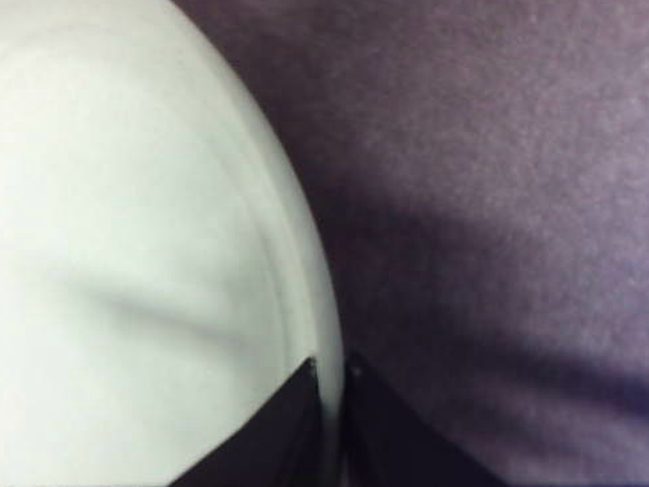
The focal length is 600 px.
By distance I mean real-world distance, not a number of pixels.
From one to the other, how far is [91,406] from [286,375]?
0.074 meters

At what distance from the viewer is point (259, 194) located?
0.144m

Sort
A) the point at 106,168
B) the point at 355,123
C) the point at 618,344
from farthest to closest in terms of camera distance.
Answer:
the point at 106,168
the point at 355,123
the point at 618,344

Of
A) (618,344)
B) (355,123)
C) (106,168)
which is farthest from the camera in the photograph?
(106,168)

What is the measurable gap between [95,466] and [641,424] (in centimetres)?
15.2

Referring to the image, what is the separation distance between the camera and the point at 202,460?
0.285 ft

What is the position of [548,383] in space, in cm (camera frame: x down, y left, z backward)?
(3.1, -4.9, -13.2)

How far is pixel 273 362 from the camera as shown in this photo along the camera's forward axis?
148 mm

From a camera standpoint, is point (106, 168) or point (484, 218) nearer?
point (484, 218)

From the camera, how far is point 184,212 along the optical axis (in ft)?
0.516

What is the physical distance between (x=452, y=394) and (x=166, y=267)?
0.266ft

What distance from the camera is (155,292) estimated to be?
0.167 metres

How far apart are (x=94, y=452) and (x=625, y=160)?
0.167m

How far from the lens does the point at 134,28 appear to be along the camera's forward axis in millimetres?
152

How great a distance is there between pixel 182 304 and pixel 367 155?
0.208 feet

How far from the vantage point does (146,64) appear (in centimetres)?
15.4

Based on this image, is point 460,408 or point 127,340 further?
point 127,340

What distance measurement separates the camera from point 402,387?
0.481 ft

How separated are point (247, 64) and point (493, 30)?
63 millimetres

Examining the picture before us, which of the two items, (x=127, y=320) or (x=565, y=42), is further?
(x=127, y=320)

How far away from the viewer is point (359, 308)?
5.92 inches

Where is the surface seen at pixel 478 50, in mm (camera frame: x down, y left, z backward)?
(-43, -34, -134)

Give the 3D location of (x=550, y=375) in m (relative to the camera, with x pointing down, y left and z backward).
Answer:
(0.029, -0.049, -0.131)
